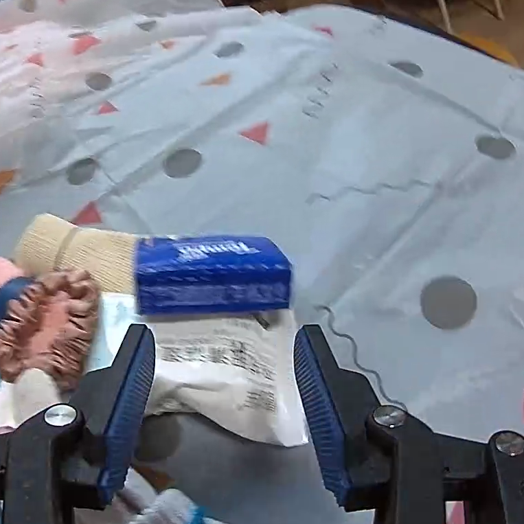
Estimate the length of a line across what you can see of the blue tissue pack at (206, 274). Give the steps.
True span ≈ 7.1 cm
Opposite edges: (136, 277), (290, 272)
Apparent span = sqrt((290 - 136)^2 + (277 - 272)^2) = 154 px
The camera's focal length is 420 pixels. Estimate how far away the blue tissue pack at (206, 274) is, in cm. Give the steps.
Distance from the camera = focal length * true span / apparent span = 420 * 7.1 / 154 = 19.4 cm
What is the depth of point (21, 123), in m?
0.376
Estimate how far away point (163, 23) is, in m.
0.518
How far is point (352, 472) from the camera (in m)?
0.068
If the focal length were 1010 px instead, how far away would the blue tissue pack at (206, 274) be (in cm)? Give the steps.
Distance from the camera = focal length * true span / apparent span = 1010 * 7.1 / 154 = 46.6 cm
